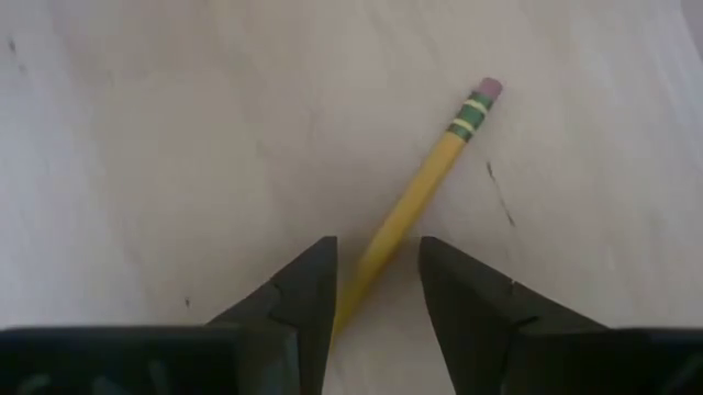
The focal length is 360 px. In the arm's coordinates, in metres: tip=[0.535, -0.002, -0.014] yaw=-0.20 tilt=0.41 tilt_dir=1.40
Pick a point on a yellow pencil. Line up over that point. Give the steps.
Yellow pencil: pixel (423, 188)
Going straight down, the gripper lands at: (385, 254)
Error right in the image ≈ 0.009 m
Error up in the image ≈ 0.019 m
Image right, in the arm's axes = (cos(yaw), sin(yaw)) = (cos(-0.20), sin(-0.20)) = (0.980, -0.199)
Image up, in the arm's axes = (-sin(yaw), cos(yaw)) = (0.199, 0.980)
Move = error right * image right + error up * image up = 0.009 * (0.980, -0.199) + 0.019 * (0.199, 0.980) = (0.013, 0.017) m
Goal = tip + move = (0.535, -0.002) + (0.013, 0.017) = (0.548, 0.015) m
Length of the move = sqrt(0.013^2 + 0.017^2) = 0.021 m
Lined up before the move (within 0.02 m)? 0.021 >= 0.02, so no
